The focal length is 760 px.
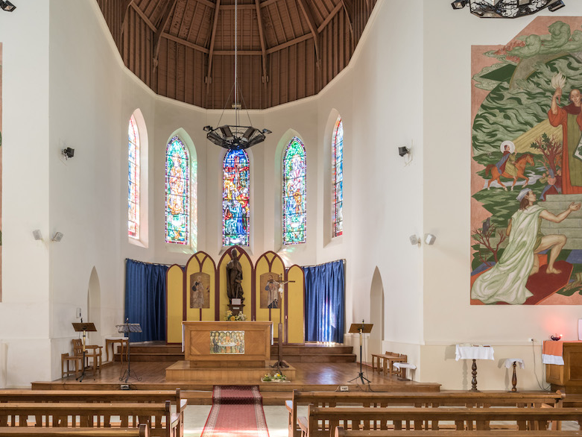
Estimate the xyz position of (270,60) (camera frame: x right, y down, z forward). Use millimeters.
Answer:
(-593, -4626, 22161)

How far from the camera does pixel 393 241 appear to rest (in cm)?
1406

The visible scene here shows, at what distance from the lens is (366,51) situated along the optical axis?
16.8 metres

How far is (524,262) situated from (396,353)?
2.87m

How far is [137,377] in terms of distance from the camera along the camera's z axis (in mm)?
12910

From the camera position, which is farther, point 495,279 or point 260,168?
point 260,168

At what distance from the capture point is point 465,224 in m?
12.2

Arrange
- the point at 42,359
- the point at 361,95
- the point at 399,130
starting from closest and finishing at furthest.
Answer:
1. the point at 42,359
2. the point at 399,130
3. the point at 361,95

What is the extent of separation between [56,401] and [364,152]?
1169 centimetres

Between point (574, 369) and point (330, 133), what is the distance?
1048 cm

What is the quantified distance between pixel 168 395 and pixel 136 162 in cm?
1380

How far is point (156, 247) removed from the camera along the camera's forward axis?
2046 centimetres

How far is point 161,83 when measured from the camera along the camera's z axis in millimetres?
20871

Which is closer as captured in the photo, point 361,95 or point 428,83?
point 428,83

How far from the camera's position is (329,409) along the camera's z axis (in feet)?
17.9

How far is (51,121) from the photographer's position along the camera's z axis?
1215 cm

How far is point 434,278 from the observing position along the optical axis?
39.6 ft

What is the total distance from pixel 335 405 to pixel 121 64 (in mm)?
13272

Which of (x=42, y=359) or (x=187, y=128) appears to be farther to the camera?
(x=187, y=128)

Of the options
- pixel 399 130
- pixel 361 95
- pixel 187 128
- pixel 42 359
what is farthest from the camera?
pixel 187 128

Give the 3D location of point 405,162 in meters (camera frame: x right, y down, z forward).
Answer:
(1.97, -0.96, 13.20)

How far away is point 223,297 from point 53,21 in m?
9.09

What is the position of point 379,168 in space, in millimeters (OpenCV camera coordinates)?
(1754, -989, 15224)
